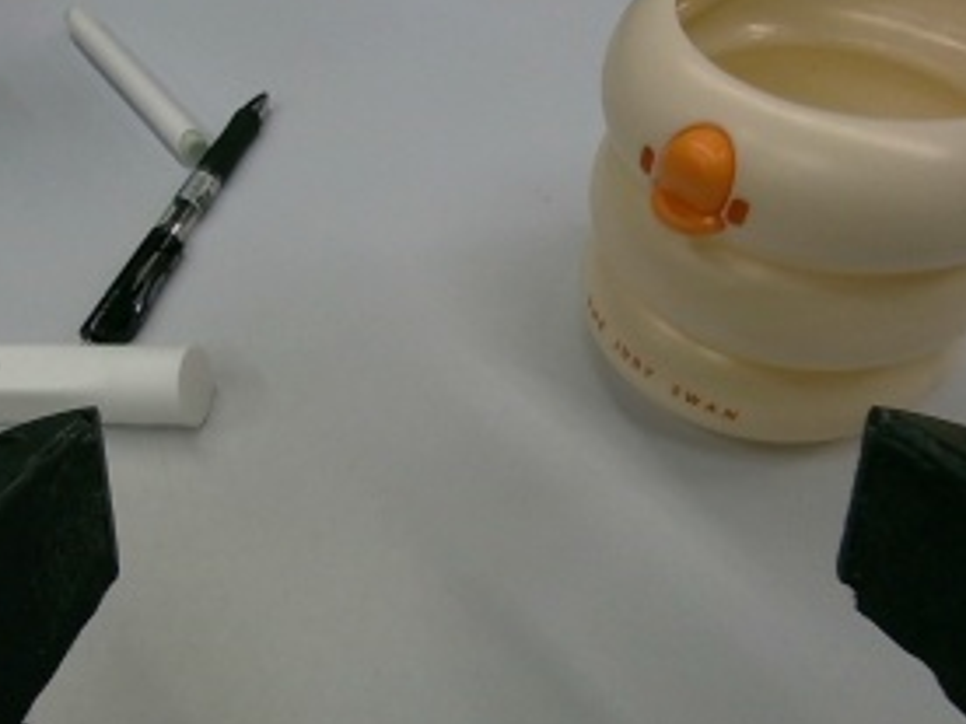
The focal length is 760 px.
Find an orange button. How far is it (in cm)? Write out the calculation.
Location: (698, 162)
Edge pixels: (693, 127), (693, 232)
Size in the image = 232 - 127 = 105 px
True size ~ 2.0 cm
Depth = focal length * true size / size in the image = 760 * 2.0 / 105 = 14.5 cm
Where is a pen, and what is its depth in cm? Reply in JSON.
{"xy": [113, 320], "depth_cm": 25.3}
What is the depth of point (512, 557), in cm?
19.8
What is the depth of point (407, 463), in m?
0.218
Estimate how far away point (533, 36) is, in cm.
33.9
